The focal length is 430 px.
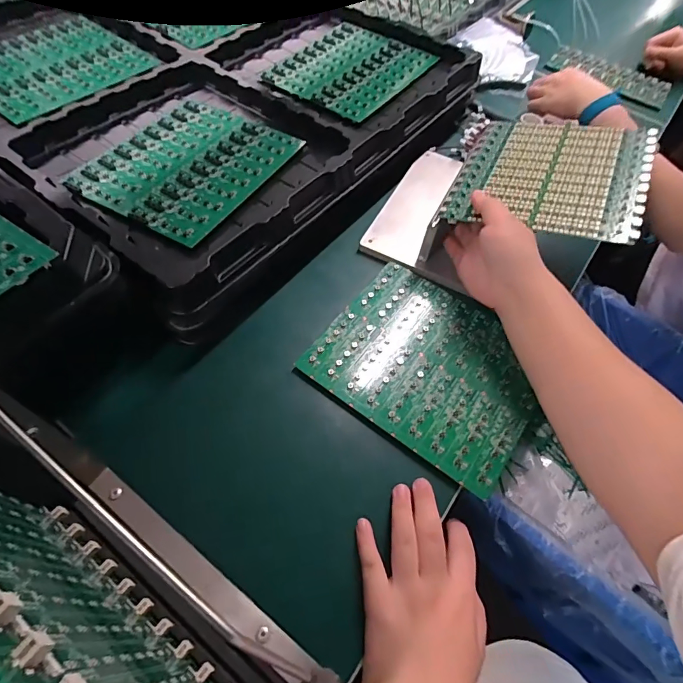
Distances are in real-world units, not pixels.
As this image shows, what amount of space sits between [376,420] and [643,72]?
80.4 centimetres

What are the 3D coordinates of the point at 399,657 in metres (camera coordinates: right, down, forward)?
(0.037, 0.202, 0.274)

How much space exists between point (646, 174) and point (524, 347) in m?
0.20

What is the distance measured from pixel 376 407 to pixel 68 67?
56.8cm

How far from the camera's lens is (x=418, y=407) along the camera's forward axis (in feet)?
1.25

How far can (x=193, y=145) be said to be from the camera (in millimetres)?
470

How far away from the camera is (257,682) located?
0.824ft

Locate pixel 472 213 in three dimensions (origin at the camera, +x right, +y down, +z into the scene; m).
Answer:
(0.126, -0.123, 0.413)

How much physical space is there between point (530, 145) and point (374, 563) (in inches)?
17.70

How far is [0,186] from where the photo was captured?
1.032 feet

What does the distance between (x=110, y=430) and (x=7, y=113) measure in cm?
40.2

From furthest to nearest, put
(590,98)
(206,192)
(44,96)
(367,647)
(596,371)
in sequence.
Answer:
(590,98) > (44,96) > (206,192) > (596,371) > (367,647)

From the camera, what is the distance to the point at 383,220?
495 mm

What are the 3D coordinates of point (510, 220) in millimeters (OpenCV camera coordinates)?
(150, -107, 379)

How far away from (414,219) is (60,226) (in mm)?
356

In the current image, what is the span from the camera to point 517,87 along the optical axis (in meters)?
0.69

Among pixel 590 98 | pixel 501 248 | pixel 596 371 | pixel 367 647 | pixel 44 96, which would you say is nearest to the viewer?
pixel 367 647

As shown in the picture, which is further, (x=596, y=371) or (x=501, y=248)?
(x=501, y=248)

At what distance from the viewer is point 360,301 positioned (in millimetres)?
440

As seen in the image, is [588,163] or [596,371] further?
[588,163]

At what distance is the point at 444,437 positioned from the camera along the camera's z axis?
1.203ft

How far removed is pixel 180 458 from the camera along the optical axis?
35.1cm

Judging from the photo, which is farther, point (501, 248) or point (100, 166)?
point (100, 166)
